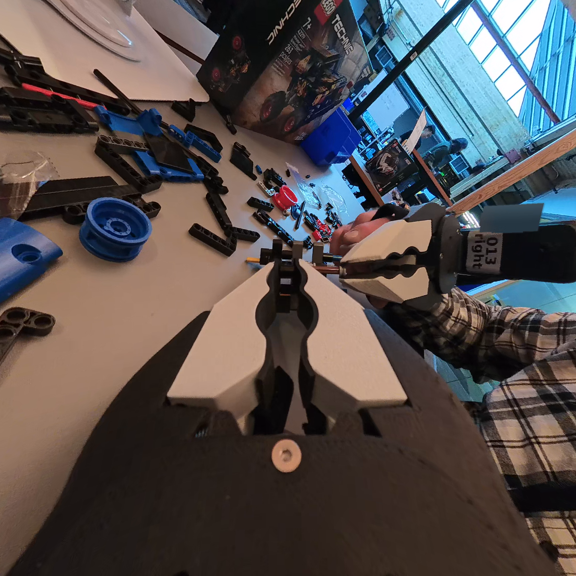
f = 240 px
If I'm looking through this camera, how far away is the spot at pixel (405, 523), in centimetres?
Close to 4.1cm.
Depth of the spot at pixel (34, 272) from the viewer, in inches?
I'd estimate 4.2in.
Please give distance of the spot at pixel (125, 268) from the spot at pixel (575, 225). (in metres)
I'd say 0.293m.
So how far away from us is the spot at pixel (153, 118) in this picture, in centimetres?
It's 20.3cm away.
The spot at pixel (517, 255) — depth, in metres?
Close to 0.195m.
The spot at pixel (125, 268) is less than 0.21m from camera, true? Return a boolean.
true
